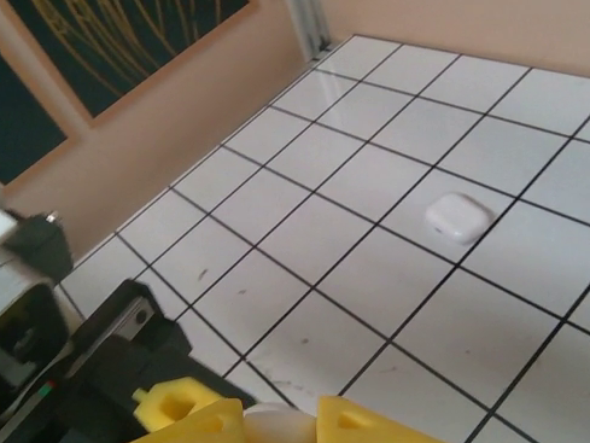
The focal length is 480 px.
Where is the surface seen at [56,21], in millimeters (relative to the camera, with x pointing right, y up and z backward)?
(-295, 247, -586)

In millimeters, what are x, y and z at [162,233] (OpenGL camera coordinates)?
(-175, -16, -621)

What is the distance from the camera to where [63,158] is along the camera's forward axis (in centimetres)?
64.6

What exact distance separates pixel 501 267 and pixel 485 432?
154 mm

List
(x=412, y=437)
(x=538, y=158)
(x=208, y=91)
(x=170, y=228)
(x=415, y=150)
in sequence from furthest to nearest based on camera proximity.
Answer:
(x=208, y=91)
(x=170, y=228)
(x=415, y=150)
(x=538, y=158)
(x=412, y=437)

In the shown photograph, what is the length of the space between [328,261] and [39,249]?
1.309 feet

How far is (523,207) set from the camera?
1.574ft

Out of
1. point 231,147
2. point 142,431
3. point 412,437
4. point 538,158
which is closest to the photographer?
point 412,437

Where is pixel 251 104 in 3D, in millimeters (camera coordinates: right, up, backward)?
(-71, 187, -773)

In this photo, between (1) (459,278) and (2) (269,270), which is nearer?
(1) (459,278)

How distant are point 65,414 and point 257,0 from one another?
29.42 inches

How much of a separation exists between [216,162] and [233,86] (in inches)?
6.72

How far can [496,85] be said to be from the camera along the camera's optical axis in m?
0.616

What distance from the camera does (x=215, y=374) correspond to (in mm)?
155

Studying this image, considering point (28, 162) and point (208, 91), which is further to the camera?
point (208, 91)

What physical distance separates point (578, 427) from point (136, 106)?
0.642 meters

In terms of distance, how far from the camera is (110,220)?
68.3cm

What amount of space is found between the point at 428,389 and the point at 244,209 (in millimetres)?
317

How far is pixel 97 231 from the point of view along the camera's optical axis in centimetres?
67.5

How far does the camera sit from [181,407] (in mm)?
149

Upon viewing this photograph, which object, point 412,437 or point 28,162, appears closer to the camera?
point 412,437

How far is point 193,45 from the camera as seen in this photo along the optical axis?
2.370ft

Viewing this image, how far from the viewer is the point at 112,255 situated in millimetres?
623
